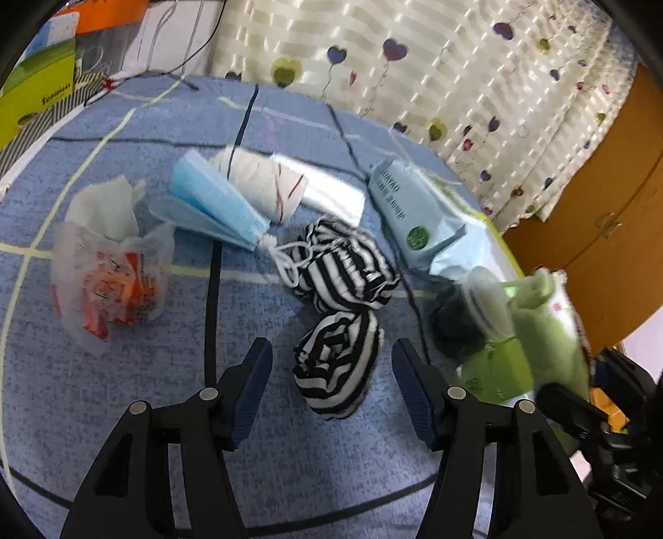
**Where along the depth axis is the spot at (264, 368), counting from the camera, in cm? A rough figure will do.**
10 centimetres

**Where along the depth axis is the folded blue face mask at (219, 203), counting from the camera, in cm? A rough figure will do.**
14 centimetres

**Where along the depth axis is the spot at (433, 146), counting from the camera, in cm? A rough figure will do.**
67 centimetres

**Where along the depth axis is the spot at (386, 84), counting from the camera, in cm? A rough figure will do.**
52 centimetres

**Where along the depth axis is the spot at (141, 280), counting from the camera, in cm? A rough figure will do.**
10 centimetres

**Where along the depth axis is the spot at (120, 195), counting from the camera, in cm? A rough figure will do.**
10 centimetres

